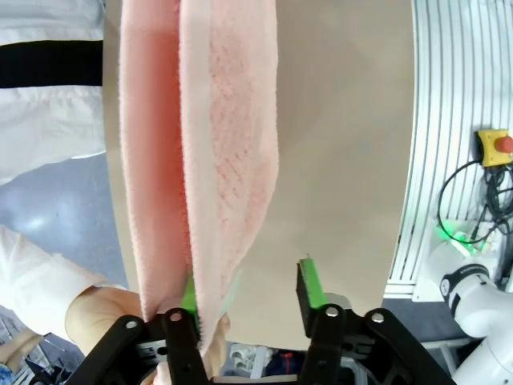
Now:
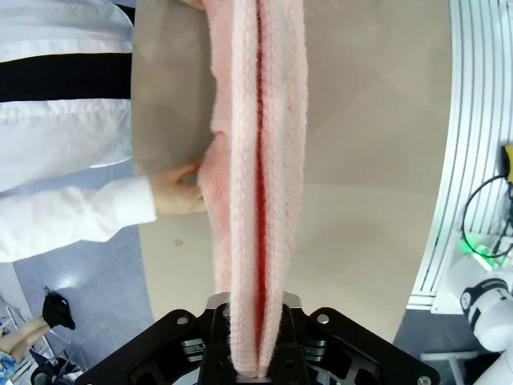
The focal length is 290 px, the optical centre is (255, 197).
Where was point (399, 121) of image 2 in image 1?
[362, 111]
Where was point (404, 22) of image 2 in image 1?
[364, 13]
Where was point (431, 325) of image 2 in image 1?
[420, 314]
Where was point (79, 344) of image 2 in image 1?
[74, 351]
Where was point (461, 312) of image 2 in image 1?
[442, 299]
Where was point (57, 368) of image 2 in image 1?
[53, 376]
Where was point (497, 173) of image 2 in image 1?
[471, 159]
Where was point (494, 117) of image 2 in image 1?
[465, 103]
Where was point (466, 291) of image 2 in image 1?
[444, 278]
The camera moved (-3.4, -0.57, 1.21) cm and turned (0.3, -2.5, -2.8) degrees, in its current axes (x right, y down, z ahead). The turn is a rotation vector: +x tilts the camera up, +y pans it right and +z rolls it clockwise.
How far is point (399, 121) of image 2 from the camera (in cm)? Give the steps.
Match in image 1: (362, 111)
Lens distortion: too large to triangulate
Estimated depth ≈ 42.7 cm
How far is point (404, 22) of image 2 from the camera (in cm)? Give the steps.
Match in image 1: (364, 13)
Lens distortion: too large to triangulate
Estimated depth ≈ 37.4 cm
